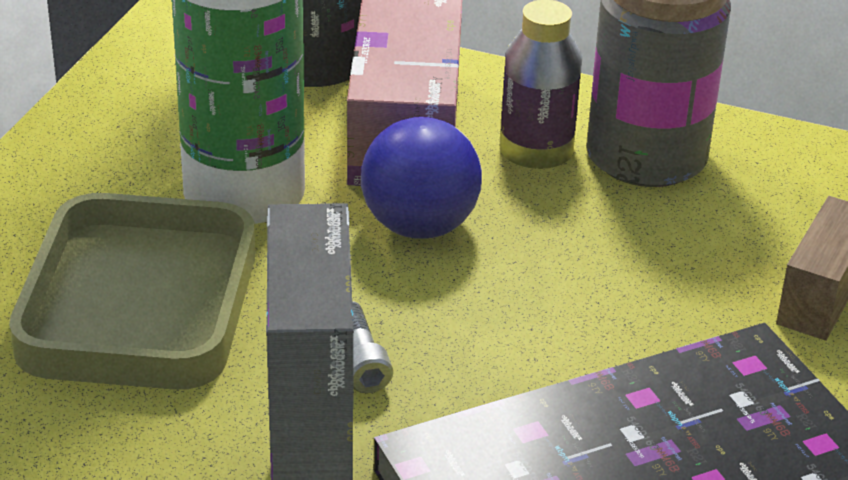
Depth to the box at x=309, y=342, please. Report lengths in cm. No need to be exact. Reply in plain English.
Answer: About 78 cm.
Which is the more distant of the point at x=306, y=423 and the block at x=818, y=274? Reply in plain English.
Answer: The block at x=818, y=274 is further away.
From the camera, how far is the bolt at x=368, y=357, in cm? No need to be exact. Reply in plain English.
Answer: It's about 97 cm away.
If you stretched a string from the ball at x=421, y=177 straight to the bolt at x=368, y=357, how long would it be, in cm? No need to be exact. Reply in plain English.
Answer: My estimate is 13 cm.
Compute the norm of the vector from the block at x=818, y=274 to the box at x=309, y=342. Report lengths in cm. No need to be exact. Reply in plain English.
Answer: 36 cm
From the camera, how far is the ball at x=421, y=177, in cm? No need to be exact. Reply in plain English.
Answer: Maybe 105 cm.
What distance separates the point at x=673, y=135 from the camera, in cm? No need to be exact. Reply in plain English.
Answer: 112 cm, roughly.
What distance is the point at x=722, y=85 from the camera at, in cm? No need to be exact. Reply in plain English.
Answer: I'd estimate 162 cm.
